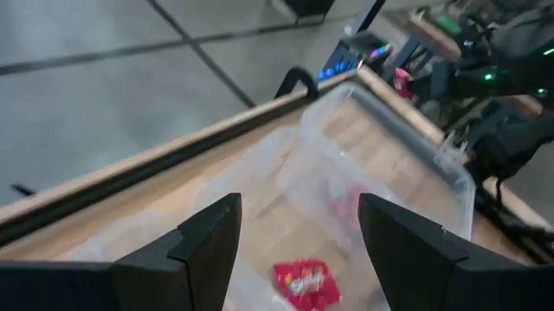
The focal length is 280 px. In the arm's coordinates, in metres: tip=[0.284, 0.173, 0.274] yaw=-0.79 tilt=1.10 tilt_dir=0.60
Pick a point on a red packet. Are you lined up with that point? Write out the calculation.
Red packet: at (306, 284)
Going straight down, the gripper lands: below the picture
Offset right in the picture ~ 0.130 m
Offset up in the picture ~ 0.066 m
Picture right, in the arm's axes = (cos(yaw), sin(yaw)) = (cos(-0.79), sin(-0.79)) = (0.704, -0.710)
Picture up, in the arm's axes = (-sin(yaw), cos(yaw)) = (0.710, 0.704)
Move = offset right * picture right + offset up * picture up = 0.130 * (0.704, -0.710) + 0.066 * (0.710, 0.704) = (0.138, -0.046) m
Goal = tip + move = (0.284, 0.173) + (0.138, -0.046) = (0.422, 0.127) m
Length of the move = sqrt(0.138**2 + (-0.046)**2) = 0.145 m
Lined up (within 0.02 m)? 0.145 >= 0.02, so no
